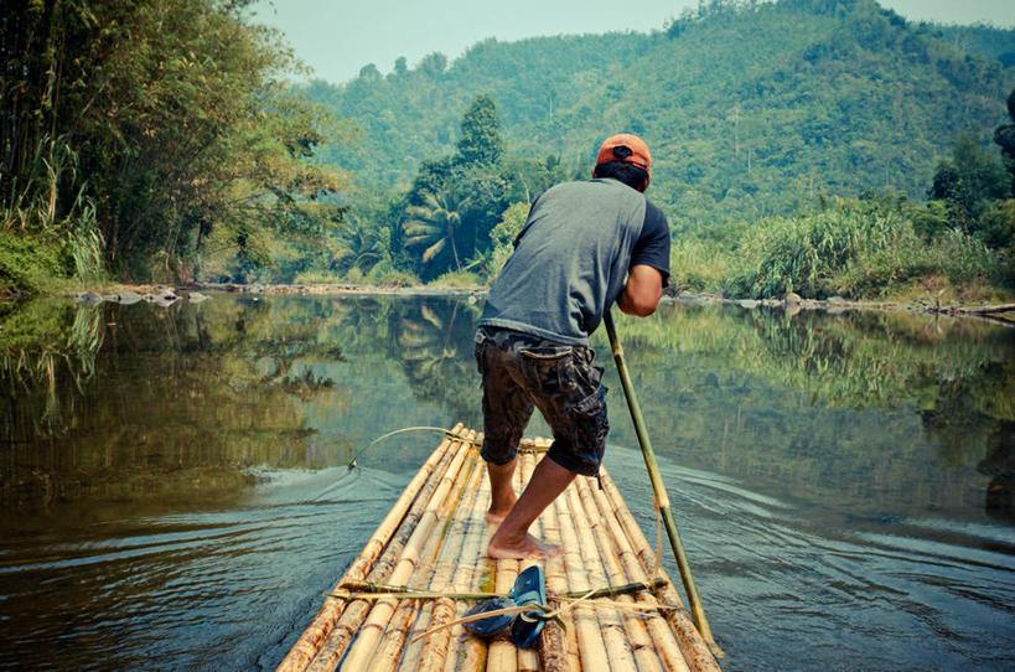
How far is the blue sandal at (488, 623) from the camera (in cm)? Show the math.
Edges: (464, 616), (515, 616)
Real size ≈ 13.9 cm
Size in pixels = 515 - 464 = 51 px
Focal length ≈ 720 px
Depth = focal length × real size / size in pixels = 720 × 13.9 / 51 = 196.2 cm
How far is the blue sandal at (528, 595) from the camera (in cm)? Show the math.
Edges: (528, 567), (529, 647)
Real size ≈ 22.6 cm
Size in pixels = √((529 - 528)² + (647 - 567)²) = 80 px
Depth = focal length × real size / size in pixels = 720 × 22.6 / 80 = 203.4 cm
